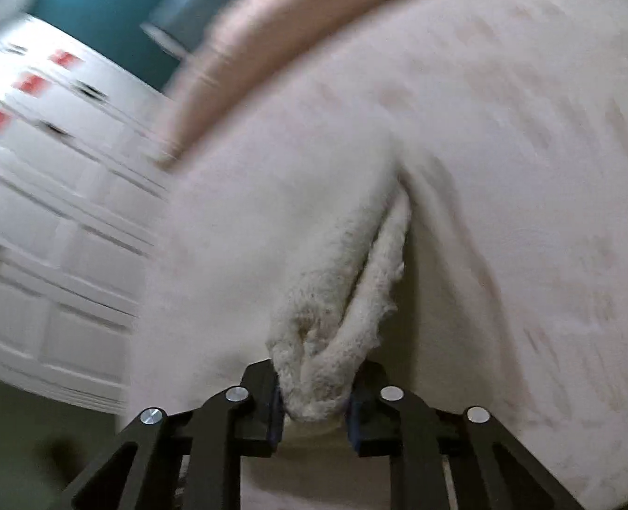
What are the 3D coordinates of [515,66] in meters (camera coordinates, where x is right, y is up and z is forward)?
(0.226, 0.218, 0.213)

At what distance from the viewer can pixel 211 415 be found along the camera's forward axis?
70mm

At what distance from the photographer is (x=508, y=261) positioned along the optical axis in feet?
0.535

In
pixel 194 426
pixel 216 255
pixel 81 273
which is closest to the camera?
pixel 194 426

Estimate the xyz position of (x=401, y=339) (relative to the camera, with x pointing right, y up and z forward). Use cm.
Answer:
(6.2, -5.9, 19.0)

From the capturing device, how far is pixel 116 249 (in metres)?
1.155

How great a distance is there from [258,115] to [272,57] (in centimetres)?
20.8

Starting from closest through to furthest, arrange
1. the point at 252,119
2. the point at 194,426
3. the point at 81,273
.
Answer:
1. the point at 194,426
2. the point at 252,119
3. the point at 81,273

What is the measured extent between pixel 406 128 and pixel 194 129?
718 mm

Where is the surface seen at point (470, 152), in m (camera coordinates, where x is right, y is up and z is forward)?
(0.139, 0.093, 0.219)

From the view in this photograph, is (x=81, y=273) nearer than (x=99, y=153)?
Yes

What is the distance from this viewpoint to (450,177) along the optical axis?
0.223 metres

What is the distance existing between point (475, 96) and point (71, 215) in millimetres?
1515

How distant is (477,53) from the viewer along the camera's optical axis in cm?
25.6

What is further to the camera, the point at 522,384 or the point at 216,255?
the point at 216,255

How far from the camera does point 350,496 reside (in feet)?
0.520

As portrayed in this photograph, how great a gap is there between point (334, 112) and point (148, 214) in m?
1.357

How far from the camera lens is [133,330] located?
0.555 metres

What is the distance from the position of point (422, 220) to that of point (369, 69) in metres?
0.315

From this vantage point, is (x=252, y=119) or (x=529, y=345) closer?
(x=529, y=345)

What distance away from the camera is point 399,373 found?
0.180 m

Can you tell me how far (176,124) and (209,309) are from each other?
67.0cm

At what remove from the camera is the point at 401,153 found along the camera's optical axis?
10.71 inches
